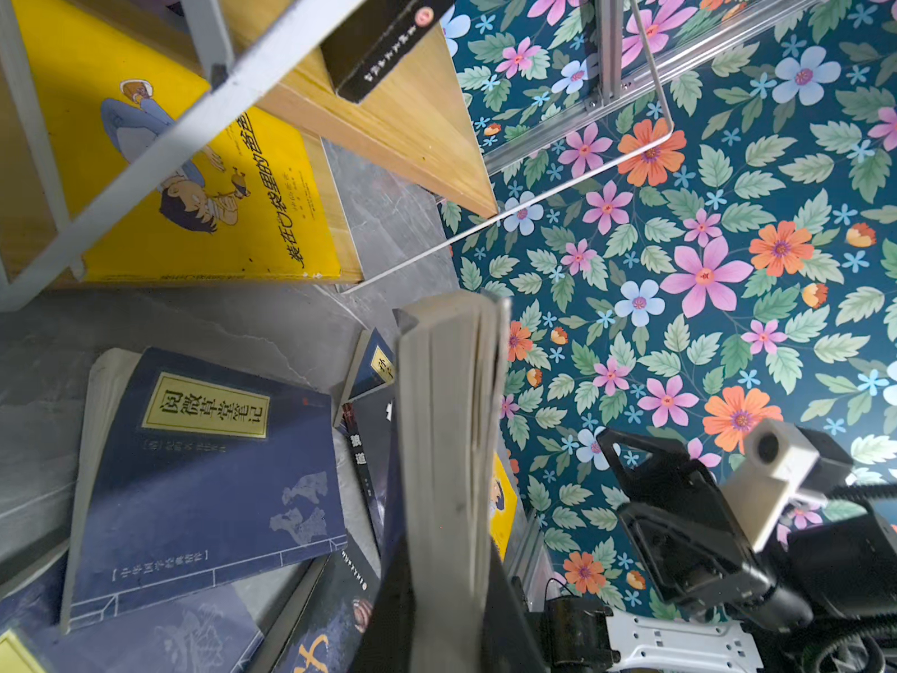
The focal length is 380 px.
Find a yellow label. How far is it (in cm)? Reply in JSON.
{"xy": [192, 405], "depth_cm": 23.8}
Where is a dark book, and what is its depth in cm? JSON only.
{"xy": [207, 494], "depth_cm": 24.3}
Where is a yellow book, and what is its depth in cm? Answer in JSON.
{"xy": [237, 218], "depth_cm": 28.5}
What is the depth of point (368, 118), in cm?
16.4
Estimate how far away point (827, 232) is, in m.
0.64
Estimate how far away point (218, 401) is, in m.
0.26
